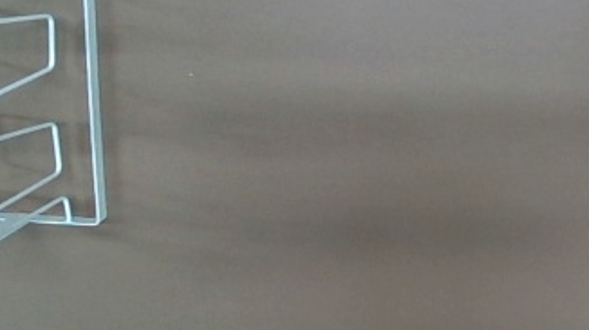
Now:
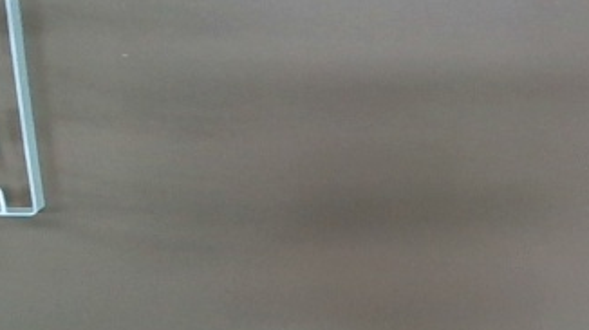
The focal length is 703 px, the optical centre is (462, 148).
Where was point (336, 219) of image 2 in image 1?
[384, 239]
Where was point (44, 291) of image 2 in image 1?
[100, 299]
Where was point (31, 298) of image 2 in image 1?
[88, 306]
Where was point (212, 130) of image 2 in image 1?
[269, 149]
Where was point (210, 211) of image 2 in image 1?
[263, 228]
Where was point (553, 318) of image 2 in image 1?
out of view
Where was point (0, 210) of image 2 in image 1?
[66, 219]
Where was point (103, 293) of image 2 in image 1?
[156, 303]
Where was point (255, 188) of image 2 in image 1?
[308, 207]
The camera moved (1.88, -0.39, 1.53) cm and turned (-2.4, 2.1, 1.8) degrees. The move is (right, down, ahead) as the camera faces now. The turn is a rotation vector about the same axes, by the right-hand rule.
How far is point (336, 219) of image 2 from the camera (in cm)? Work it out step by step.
In image 1: (384, 239)
Lens distortion: small
Without the rotation = (384, 239) rotated by (2.4, -2.1, -1.8) degrees = (361, 212)
Shift in x = 361 − 336 = 25 px
Pixels from centre = 361 − 462 = -101 px
Depth = (focal length × move right − pixels from centre × move ahead) ÷ shift = (703 × 1.88 − (-101) × 1.53) ÷ 25 = (1321.64 − (-154.53)) ÷ 25 = 1476.17 ÷ 25 = 59.0 cm
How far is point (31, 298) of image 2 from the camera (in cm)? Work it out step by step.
In image 1: (88, 306)
Lens distortion: small
Without the rotation = (88, 306) rotated by (2.4, -2.1, -1.8) degrees = (63, 290)
Shift in x = 63 − 31 = 32 px
Pixels from centre = 63 − 462 = -399 px
Depth = (focal length × move right − pixels from centre × move ahead) ÷ shift = (703 × 1.88 − (-399) × 1.53) ÷ 32 = (1321.64 − (-610.47)) ÷ 32 = 1932.11 ÷ 32 = 60.4 cm
